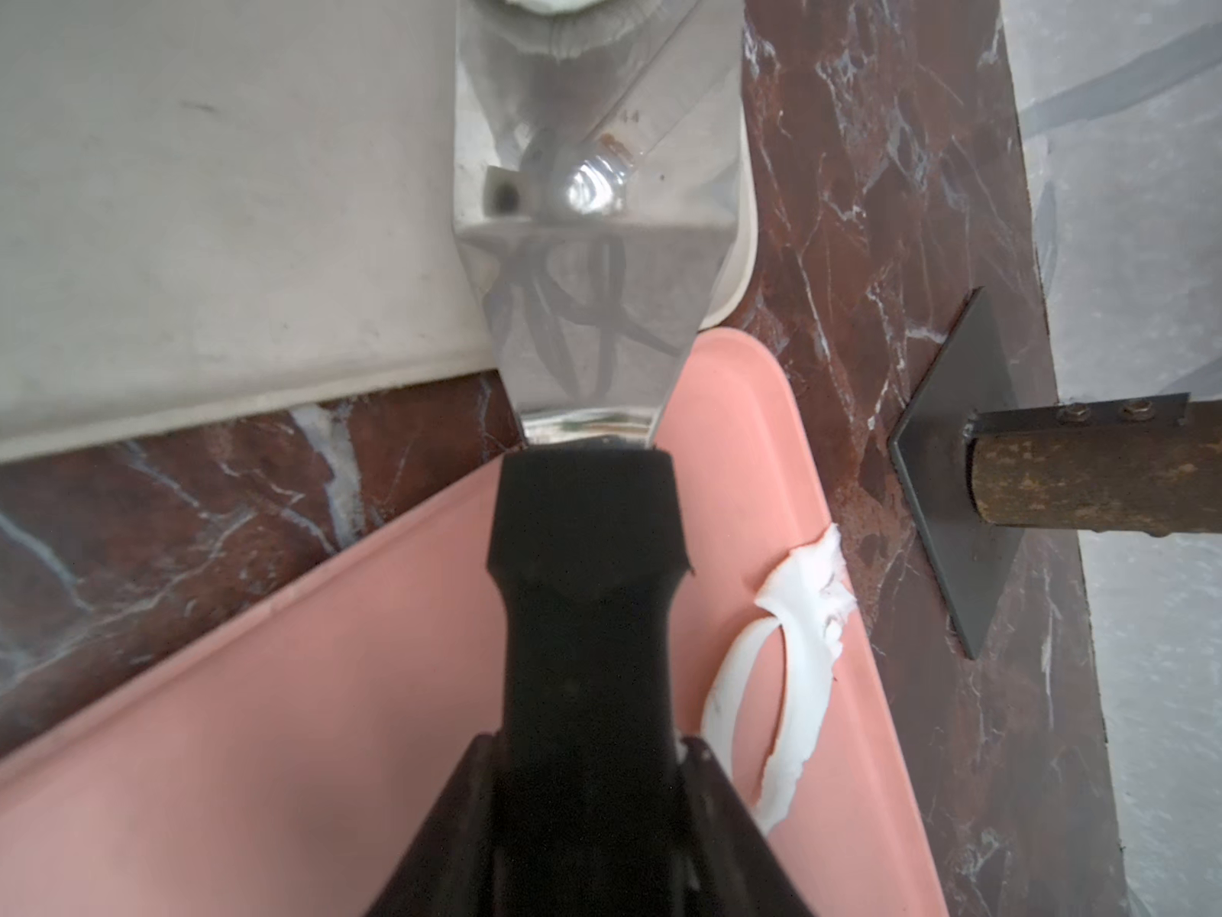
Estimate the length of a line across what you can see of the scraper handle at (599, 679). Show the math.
Real span ≈ 2.4 cm
Edge pixels: (505, 679), (668, 679)
Span in pixels = 668 − 505 = 163 px
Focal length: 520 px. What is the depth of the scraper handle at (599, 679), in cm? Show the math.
Distance = focal length × real span / span in pixels = 520 × 2.4 / 163 = 7.7 cm
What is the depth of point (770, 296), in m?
0.19
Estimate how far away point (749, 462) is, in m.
0.18
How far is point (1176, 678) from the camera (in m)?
0.43
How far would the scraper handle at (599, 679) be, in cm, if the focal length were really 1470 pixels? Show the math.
Distance = focal length × real span / span in pixels = 1470 × 2.4 / 163 = 21.6 cm
